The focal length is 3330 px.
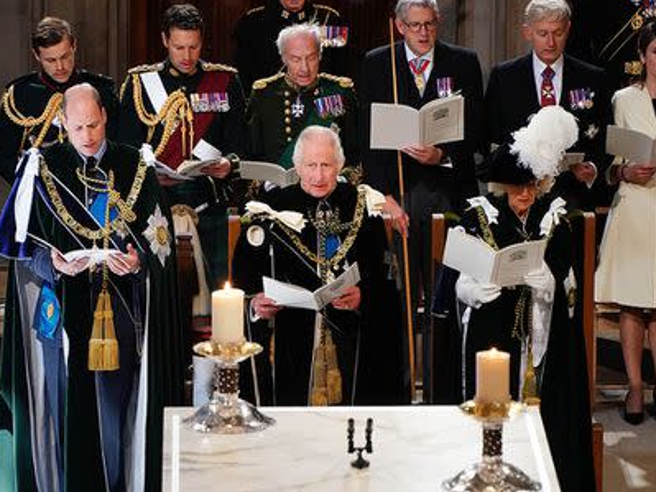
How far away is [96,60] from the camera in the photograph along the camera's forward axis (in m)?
19.3

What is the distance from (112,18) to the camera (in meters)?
19.3

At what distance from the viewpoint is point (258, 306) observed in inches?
475

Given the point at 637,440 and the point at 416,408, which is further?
the point at 637,440

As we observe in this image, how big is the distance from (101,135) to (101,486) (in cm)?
129

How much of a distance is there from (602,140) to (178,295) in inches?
121

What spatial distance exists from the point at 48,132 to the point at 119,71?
4970 millimetres

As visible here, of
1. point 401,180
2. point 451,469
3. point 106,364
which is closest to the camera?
point 451,469

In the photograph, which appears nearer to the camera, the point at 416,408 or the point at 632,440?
the point at 416,408

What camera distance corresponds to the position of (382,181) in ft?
46.6

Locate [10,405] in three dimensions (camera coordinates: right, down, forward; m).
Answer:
(-1.16, 0.58, 12.10)

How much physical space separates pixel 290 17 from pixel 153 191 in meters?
3.87

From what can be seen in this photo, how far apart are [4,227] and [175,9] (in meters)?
2.55

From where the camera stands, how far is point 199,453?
8.53m

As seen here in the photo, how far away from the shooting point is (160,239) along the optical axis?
1203 cm

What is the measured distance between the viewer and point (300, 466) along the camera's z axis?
8337 millimetres

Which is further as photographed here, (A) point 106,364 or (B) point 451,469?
(A) point 106,364

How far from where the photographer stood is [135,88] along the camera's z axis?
47.0 feet

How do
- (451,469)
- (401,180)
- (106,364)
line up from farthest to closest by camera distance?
(401,180) > (106,364) > (451,469)

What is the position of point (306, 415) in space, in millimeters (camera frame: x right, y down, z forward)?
(-59, 469, 9200)

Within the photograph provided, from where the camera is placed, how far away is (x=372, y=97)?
565 inches

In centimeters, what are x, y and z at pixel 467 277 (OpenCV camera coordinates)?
(51, 11, 1220)

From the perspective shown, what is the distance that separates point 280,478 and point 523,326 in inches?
162
